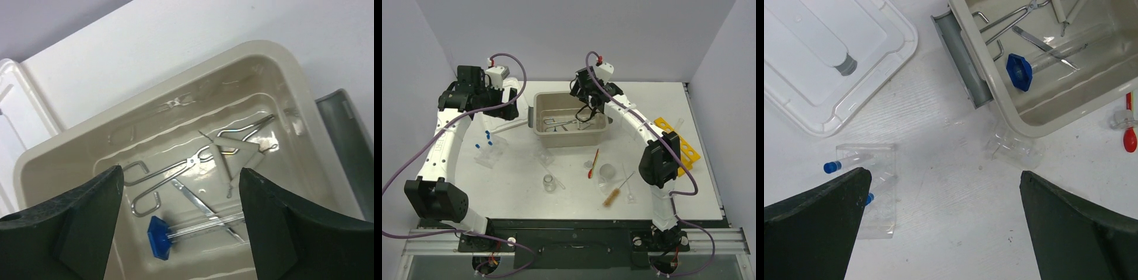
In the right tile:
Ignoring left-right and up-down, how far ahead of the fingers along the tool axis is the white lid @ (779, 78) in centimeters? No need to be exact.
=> 22 cm or so.
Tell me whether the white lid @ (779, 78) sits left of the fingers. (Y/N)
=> Y
